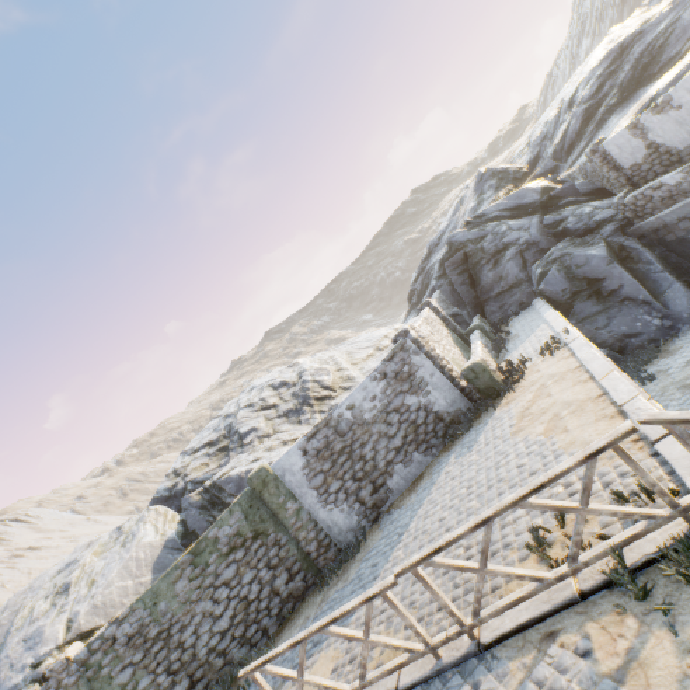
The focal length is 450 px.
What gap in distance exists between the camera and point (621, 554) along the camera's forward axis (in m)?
5.36

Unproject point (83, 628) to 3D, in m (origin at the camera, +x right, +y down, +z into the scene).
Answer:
(-7.32, 7.84, 12.49)

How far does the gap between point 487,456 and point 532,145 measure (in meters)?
26.8

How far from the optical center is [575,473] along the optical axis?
7.57 metres

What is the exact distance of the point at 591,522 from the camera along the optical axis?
6.42 metres

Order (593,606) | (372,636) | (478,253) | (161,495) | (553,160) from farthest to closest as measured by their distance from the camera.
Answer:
(553,160) → (478,253) → (161,495) → (372,636) → (593,606)

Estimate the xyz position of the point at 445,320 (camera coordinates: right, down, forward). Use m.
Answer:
(4.15, -1.12, 19.45)

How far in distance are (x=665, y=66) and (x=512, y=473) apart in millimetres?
24629

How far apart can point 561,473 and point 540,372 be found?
7582 mm

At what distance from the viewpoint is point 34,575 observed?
3724 centimetres

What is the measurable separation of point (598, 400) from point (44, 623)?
52.4 ft

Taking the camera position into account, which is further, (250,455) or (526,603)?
(250,455)

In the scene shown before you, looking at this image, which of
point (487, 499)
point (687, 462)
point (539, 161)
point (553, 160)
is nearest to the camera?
point (687, 462)

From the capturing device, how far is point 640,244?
682 inches

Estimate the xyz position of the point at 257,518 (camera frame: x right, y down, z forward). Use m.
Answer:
(-2.40, 4.57, 12.18)

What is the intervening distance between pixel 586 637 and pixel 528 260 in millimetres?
16902

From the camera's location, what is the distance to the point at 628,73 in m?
24.2

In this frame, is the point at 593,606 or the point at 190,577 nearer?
the point at 593,606

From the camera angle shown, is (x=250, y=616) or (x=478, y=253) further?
(x=478, y=253)

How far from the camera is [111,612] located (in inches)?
512

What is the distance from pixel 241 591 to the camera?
11.8m

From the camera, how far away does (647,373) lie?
15.4 meters

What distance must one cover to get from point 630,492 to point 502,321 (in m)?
15.5
